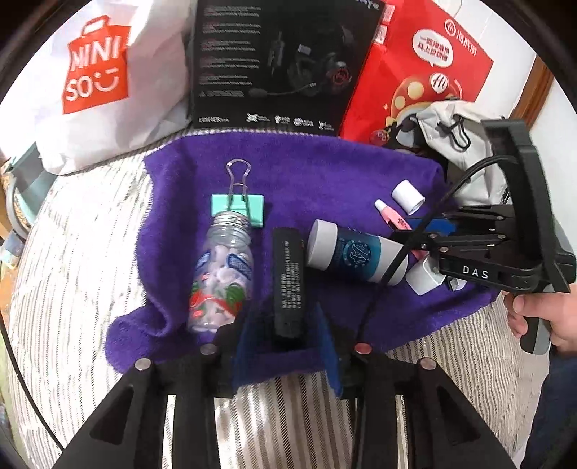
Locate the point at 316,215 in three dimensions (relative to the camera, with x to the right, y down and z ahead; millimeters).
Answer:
(28, -31, 196)

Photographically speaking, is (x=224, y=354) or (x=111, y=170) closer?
(x=224, y=354)

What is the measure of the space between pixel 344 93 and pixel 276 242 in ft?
0.76

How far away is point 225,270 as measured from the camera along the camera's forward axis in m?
0.12

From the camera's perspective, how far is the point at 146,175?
199 millimetres

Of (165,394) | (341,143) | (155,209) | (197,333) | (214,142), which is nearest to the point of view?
(165,394)

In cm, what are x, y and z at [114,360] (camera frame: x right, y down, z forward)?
(-9.3, 6.0, 8.2)

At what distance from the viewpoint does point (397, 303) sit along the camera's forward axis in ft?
0.54

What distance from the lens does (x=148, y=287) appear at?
10.4 centimetres

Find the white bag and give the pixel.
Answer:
(97, 68)

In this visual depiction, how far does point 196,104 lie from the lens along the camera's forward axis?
0.22 metres

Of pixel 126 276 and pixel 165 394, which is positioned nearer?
pixel 165 394

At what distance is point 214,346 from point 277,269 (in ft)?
0.23

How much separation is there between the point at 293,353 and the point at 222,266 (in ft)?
0.20

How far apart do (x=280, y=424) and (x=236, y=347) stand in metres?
0.08

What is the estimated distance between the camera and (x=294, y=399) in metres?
0.12

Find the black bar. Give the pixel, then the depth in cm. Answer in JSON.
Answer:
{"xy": [287, 284], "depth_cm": 13.5}

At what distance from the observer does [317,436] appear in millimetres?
108

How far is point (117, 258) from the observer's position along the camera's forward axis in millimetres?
148
